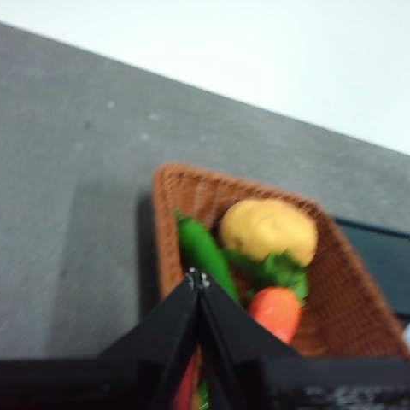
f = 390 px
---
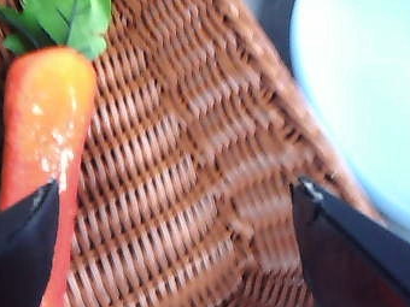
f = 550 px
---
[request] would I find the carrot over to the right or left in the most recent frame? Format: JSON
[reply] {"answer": "left"}
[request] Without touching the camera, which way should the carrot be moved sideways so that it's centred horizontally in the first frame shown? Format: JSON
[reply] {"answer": "left"}
